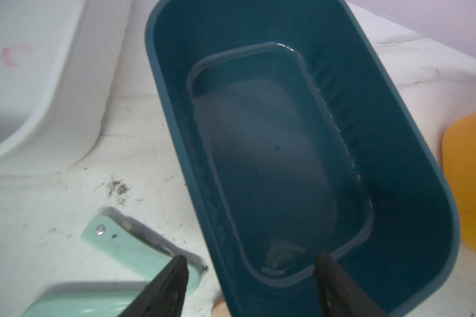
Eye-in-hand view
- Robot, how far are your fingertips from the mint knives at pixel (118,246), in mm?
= 114
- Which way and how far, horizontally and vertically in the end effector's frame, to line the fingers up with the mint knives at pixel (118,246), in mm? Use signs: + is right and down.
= [-103, 32]
